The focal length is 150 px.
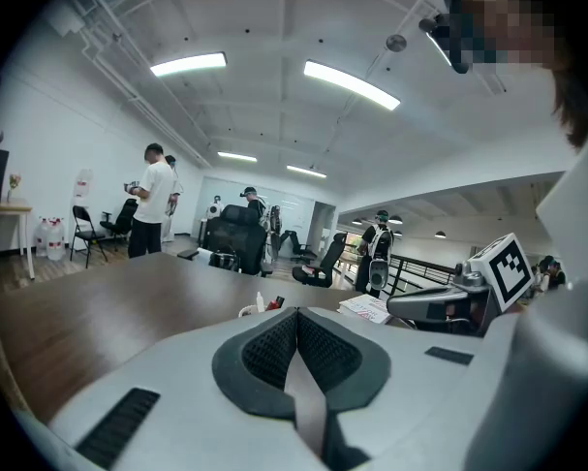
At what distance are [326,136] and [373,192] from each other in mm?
2024

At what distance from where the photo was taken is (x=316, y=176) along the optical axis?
211.71 inches

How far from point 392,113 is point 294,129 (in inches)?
98.06

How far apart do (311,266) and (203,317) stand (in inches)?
67.76

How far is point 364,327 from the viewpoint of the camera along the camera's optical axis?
0.218ft

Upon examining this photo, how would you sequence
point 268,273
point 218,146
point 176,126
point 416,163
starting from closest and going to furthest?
point 268,273 → point 416,163 → point 176,126 → point 218,146

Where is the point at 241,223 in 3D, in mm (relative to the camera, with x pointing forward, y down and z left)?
(1315, -113, 486)

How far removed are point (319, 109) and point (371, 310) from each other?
381.7cm

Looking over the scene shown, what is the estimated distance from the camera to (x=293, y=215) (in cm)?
530.8

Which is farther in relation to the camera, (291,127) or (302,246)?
(302,246)

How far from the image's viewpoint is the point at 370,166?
3903mm

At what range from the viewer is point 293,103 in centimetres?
261.5

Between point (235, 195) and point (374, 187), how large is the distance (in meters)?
4.528

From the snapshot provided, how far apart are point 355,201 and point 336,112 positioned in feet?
8.866

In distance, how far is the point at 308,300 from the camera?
1.906 ft

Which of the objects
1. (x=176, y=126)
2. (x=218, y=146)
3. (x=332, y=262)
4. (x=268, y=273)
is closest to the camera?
(x=268, y=273)

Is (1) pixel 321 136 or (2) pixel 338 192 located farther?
(2) pixel 338 192

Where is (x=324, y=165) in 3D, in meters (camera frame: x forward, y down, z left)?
(5.015, -2.586, -1.097)

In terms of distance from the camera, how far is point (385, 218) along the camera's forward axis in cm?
208.6

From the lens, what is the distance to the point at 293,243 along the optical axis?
16.445ft

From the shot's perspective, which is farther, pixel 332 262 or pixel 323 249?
pixel 323 249

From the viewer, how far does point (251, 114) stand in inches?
123.64

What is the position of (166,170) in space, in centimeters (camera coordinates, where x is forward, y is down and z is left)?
(123.9, -72.5, 141.3)
